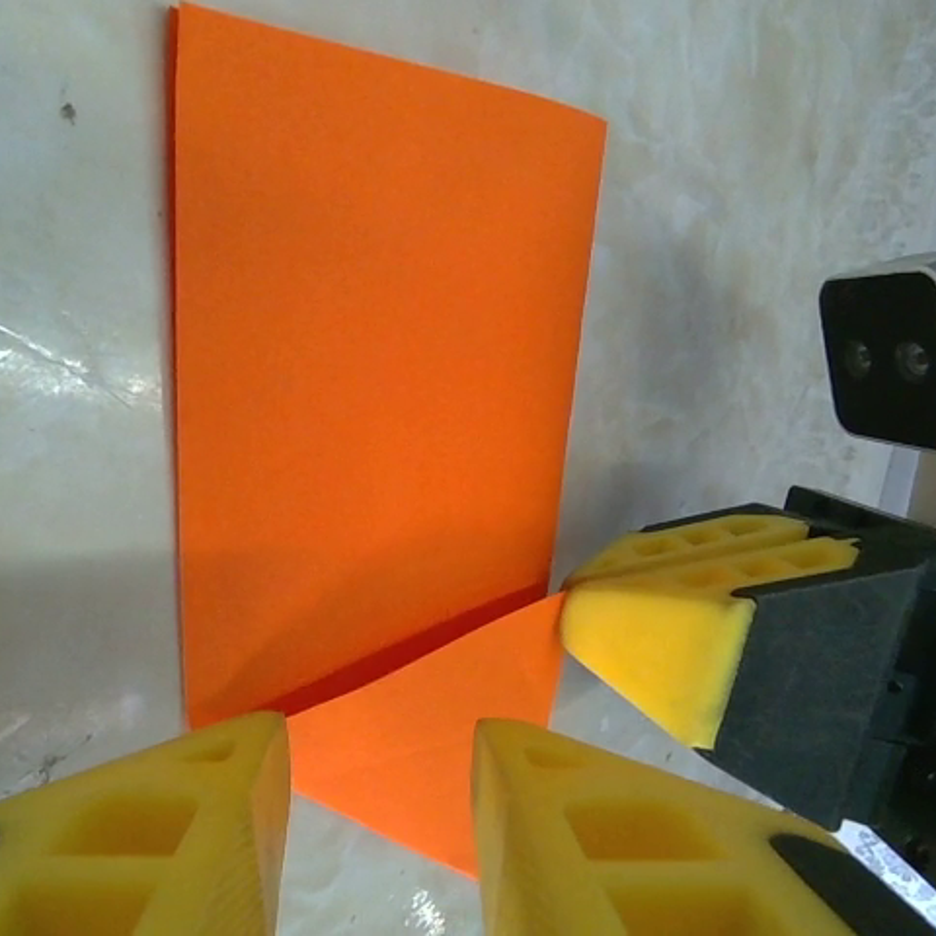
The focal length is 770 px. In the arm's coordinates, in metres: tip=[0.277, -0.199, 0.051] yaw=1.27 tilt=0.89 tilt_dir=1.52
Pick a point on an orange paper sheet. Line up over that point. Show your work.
Orange paper sheet: pixel (385, 215)
Going straight down, the gripper lands at: (193, 657)
Error right in the image: about 0.041 m
Error up in the image: about 0.066 m
Image right, in the arm's axes = (cos(yaw), sin(yaw)) = (cos(1.27), sin(1.27)) = (0.296, 0.955)
Image up, in the arm's axes = (-sin(yaw), cos(yaw)) = (-0.955, 0.296)
Move = error right * image right + error up * image up = 0.041 * (0.296, 0.955) + 0.066 * (-0.955, 0.296) = (-0.051, 0.059) m
Goal = tip + move = (0.277, -0.199) + (-0.051, 0.059) = (0.226, -0.140) m
Distance to move = sqrt((-0.051)^2 + 0.059^2) = 0.078 m
Already lined up (within 0.02 m)? 0.078 >= 0.02, so no
